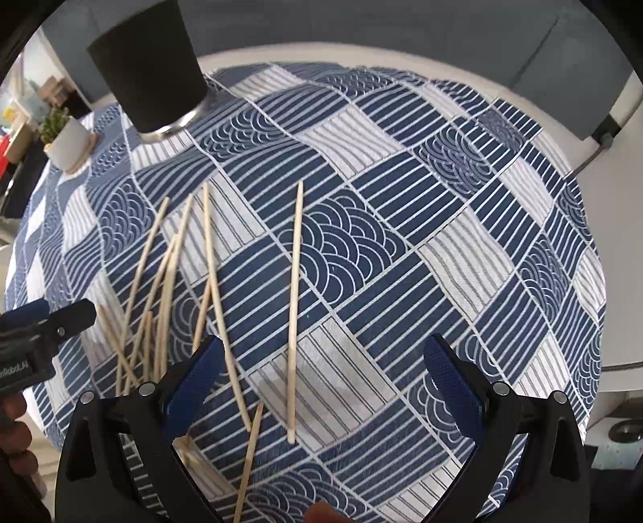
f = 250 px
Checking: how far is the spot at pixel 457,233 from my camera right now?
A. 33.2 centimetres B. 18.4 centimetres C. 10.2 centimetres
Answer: B.
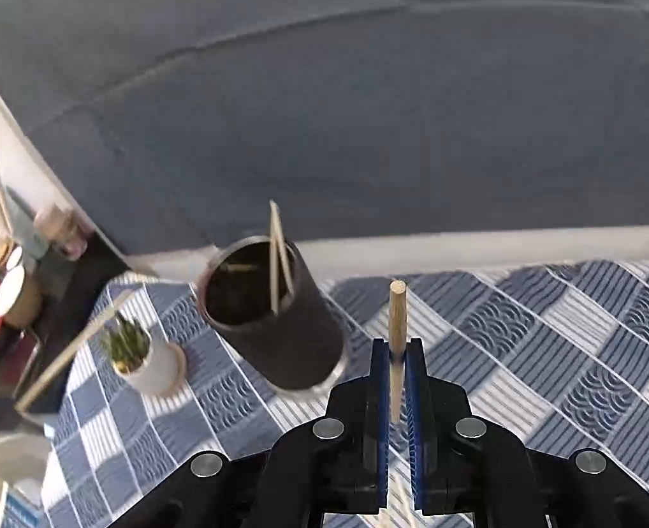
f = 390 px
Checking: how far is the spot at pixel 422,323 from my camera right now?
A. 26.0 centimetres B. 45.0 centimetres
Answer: B.
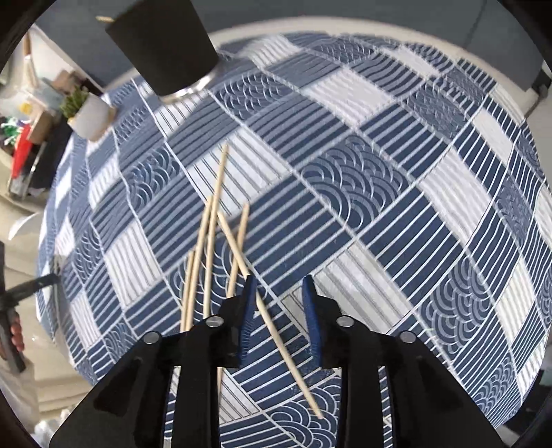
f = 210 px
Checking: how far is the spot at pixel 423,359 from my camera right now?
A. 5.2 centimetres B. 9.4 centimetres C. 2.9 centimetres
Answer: A.
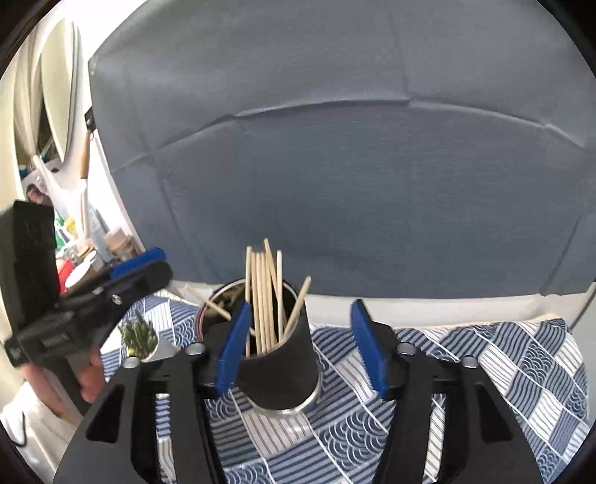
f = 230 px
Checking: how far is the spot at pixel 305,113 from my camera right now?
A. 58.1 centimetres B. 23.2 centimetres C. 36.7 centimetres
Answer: B.
